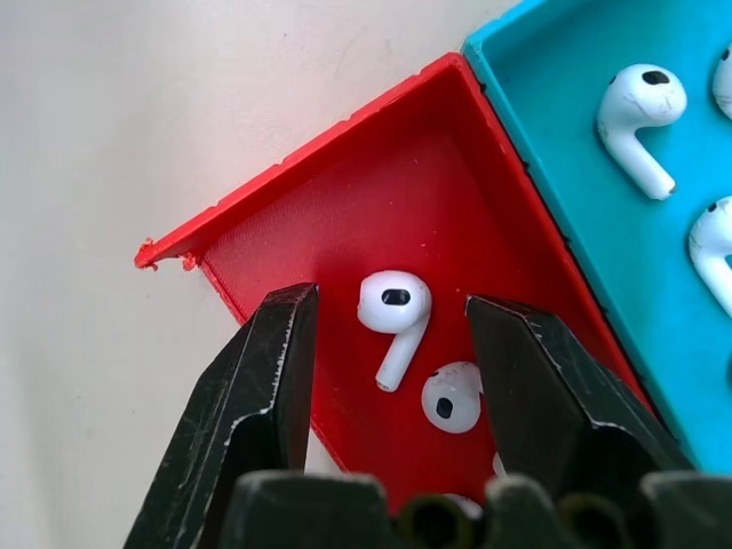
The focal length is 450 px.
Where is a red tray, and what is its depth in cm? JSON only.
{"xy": [418, 188], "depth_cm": 10.9}
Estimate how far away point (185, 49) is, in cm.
11.6
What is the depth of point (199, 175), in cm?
11.7
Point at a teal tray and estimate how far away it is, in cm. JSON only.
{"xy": [544, 62], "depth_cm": 10.1}
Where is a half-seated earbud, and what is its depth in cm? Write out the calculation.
Location: (451, 394)
Edges: (451, 364), (451, 432)
Size in pixels = 432 − 364 = 68 px
Actual size ≈ 1.6 cm
Distance from the camera = focal length × actual size / size in pixels = 450 × 1.6 / 68 = 10.6 cm
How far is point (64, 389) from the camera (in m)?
0.128
